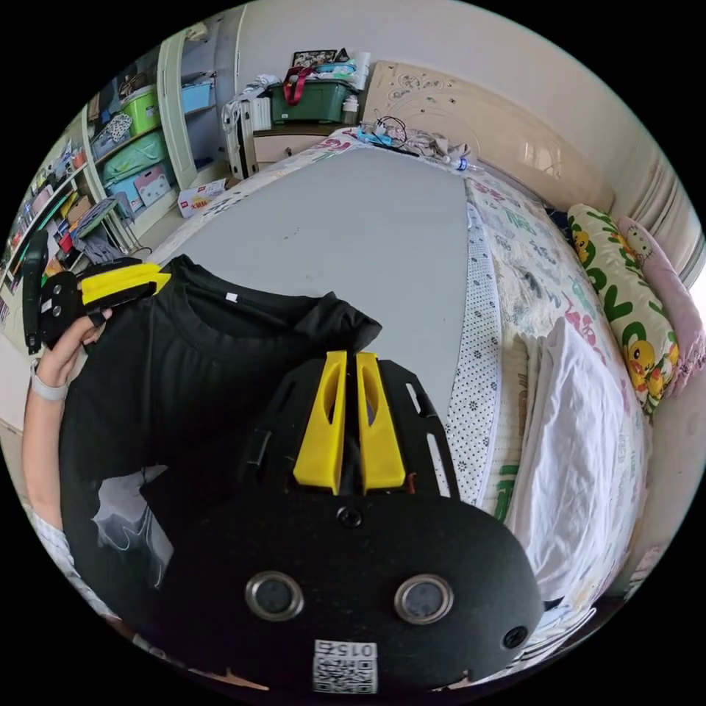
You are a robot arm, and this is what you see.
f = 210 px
Q1. The spot at pixel 443,204 is how far from the camera? In inches, please. A rough figure will do. Return JSON.
A1. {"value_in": 17}

Q2. Relative to the camera, is the spot at pixel 296,330 nearer than the spot at pixel 378,368? Return JSON.
A2. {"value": false}

Q3. distance camera the spot at pixel 364,180
In inches, please. A rough figure will do. Return JSON.
A3. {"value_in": 17}

Q4. What margin of depth does the spot at pixel 441,359 have over the spot at pixel 309,447? In inches, please. A rough figure will do. Return JSON.
A4. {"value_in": 6}

Q5. The spot at pixel 441,359 is how far from the spot at pixel 276,382? In inches, please. A rough figure will do. Return JSON.
A5. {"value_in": 7}

Q6. camera to the spot at pixel 276,382 distance pls
In inches, please. A rough figure will do. Return JSON.
A6. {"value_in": 8}

Q7. dist the spot at pixel 364,180 to the spot at pixel 378,368? In inches, please. A rough figure will do. Return JSON.
A7. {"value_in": 23}

